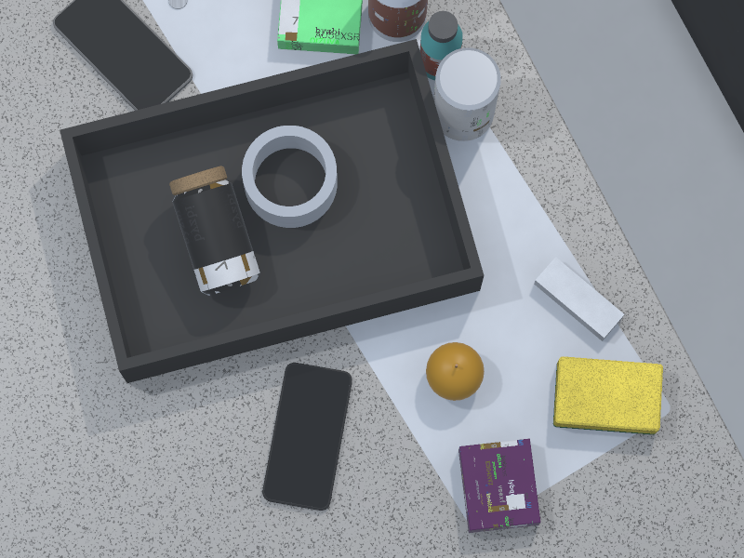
Which is closer to where the photo was taken from, the can seen at (x=466, y=93) or the spot at pixel (x=681, y=151)?
the can seen at (x=466, y=93)

please estimate depth for the box seen at (x=498, y=485)
~7.1 ft

Length of the straight line joining the phone seen at (x=124, y=51) and the bottle seen at (x=439, y=40)?
~1.1 ft

Given 10 ft, is the phone seen at (x=124, y=51) nearer the camera than that?
yes

distance camera the bottle seen at (x=439, y=40)
~7.2 ft

Would you say the spot at pixel (x=116, y=191) sits under 10 ft away from the camera?
yes

what depth is the spot at pixel (x=120, y=276) at
~7.3 ft

